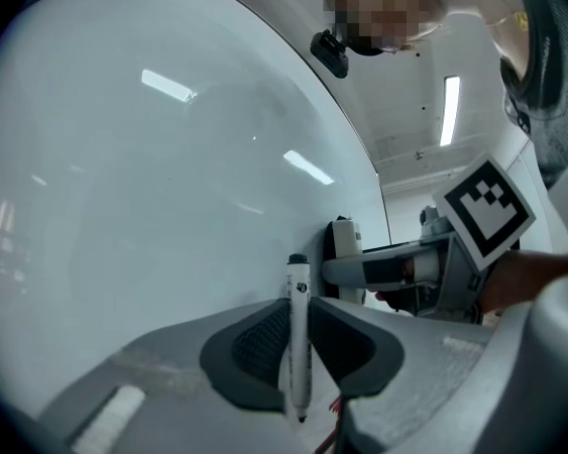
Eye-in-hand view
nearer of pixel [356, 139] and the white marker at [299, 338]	the white marker at [299, 338]
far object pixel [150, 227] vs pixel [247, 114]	pixel [247, 114]
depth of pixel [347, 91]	180.7 cm
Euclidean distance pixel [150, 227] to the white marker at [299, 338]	12.0 cm
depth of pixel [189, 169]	8.3 cm
